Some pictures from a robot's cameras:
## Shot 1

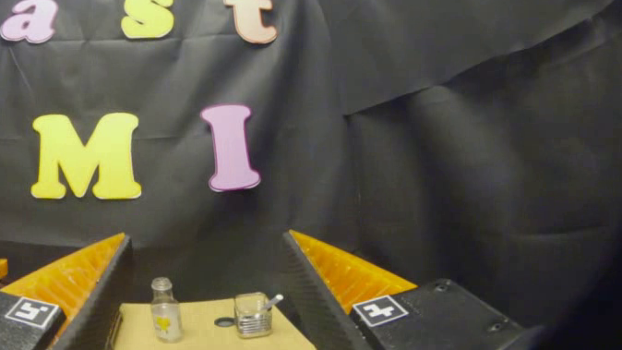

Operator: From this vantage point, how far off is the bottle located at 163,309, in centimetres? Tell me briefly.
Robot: The bottle located at 163,309 sits about 50.4 cm away.
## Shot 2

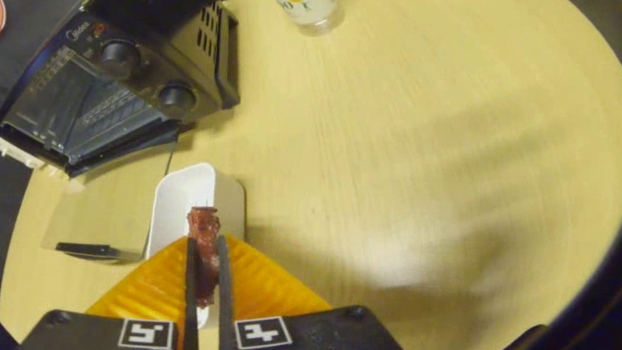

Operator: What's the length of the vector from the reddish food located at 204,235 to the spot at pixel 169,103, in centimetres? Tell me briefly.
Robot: Roughly 17.5 cm.
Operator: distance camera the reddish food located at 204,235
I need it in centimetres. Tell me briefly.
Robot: Its depth is about 13.4 cm.
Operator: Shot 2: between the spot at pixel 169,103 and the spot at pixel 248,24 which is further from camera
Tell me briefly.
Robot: My answer is the spot at pixel 248,24.
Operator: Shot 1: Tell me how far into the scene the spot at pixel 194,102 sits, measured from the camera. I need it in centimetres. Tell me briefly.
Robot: 82.7 cm or so.
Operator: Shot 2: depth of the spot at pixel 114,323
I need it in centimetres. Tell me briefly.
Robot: That's 6.0 cm.
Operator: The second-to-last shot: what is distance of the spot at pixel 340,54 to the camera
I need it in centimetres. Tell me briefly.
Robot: Roughly 100.4 cm.
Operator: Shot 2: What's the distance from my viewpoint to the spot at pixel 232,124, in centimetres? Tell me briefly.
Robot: The spot at pixel 232,124 sits about 29.9 cm away.
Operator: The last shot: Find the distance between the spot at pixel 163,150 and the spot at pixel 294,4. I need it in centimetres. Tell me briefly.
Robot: 24.9 cm
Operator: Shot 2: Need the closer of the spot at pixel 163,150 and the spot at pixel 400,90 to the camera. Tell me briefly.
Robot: Closer: the spot at pixel 400,90
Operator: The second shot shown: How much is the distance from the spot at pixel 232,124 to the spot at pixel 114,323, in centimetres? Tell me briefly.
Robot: That's roughly 26.6 cm.
